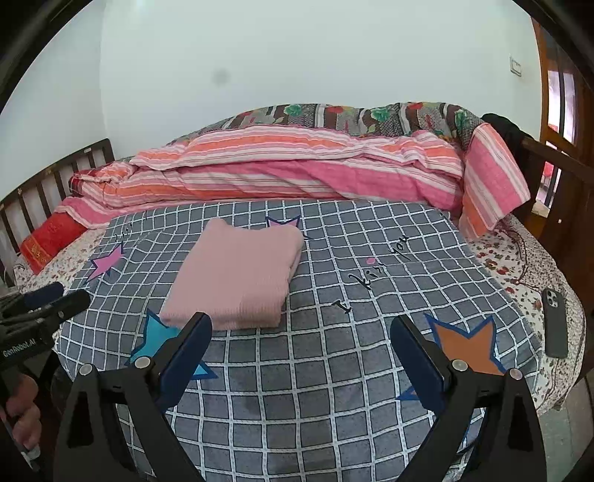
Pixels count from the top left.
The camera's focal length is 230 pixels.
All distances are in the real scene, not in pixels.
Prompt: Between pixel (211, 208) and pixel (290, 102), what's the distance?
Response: roughly 47.2 cm

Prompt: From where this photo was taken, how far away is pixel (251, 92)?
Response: roughly 68.3 cm

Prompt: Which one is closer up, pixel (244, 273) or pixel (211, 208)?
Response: pixel (244, 273)

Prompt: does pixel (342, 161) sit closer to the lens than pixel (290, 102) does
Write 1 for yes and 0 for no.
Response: 1

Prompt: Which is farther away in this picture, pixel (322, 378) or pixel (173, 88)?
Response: pixel (173, 88)

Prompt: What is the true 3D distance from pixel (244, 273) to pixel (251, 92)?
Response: roughly 72.4 cm

